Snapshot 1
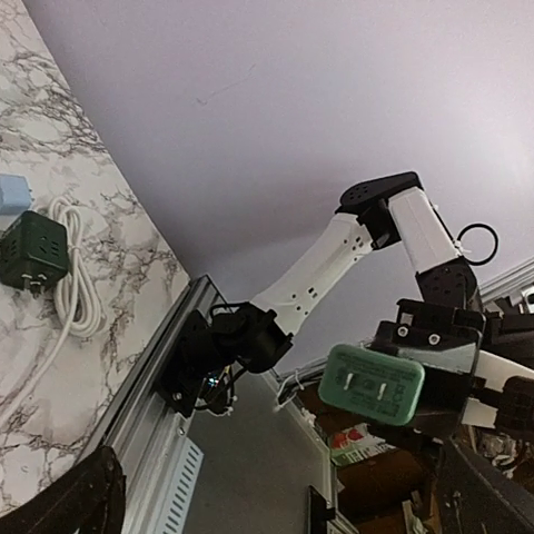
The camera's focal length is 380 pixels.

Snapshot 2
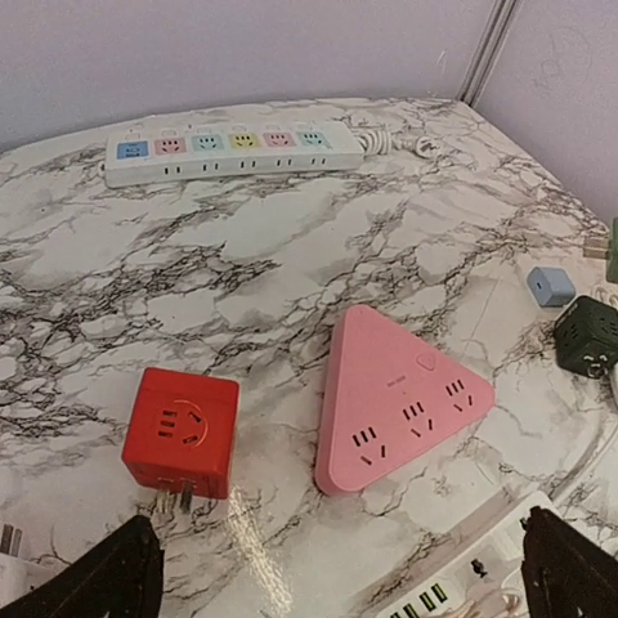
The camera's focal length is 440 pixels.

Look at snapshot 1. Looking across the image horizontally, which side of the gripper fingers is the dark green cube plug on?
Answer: left
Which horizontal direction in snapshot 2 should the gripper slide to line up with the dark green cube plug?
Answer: right
